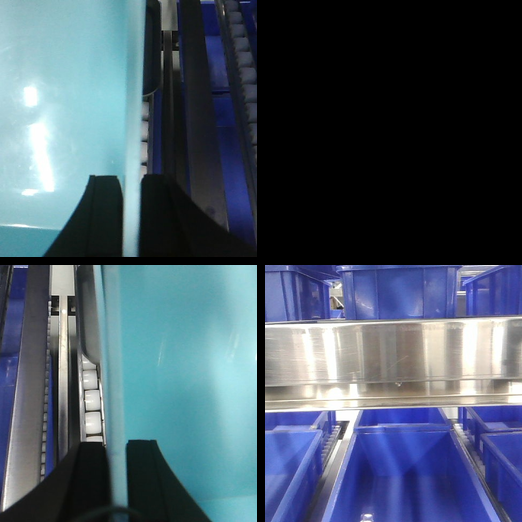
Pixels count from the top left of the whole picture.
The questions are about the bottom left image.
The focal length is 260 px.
I'm wondering how far the spot at pixel column 228, row 358 is from the pale cyan-blue bin at column 197, row 372. Answer in a sentence.
Between the pale cyan-blue bin at column 197, row 372 and the spot at pixel column 228, row 358, the distance is 2.6 centimeters.

What distance separates the spot at pixel column 145, row 285 from the camera? Answer in a sentence.
The camera is separated from the spot at pixel column 145, row 285 by 22.8 centimeters.

what is distance of the pale cyan-blue bin at column 197, row 372 to the camera
Answer in a sentence.
The camera is separated from the pale cyan-blue bin at column 197, row 372 by 21.5 centimeters.

Which is farther out, the spot at pixel column 117, row 479 or the spot at pixel column 245, row 388? Answer in a sentence.
Between the spot at pixel column 117, row 479 and the spot at pixel column 245, row 388, the more distant from the lens is the spot at pixel column 245, row 388.

How far away does the spot at pixel column 232, row 403 sit from the point where this was shot? Answer in a sentence.
The camera is separated from the spot at pixel column 232, row 403 by 21.3 centimeters.

Camera-to-spot at pixel column 168, row 456 range? Answer in a sentence.
The camera sees the spot at pixel column 168, row 456 at a depth of 22.1 centimeters.

I want to know how far the spot at pixel column 222, row 491 is from the camera. Answer in a sentence.
The range from the camera to the spot at pixel column 222, row 491 is 22.2 centimeters.

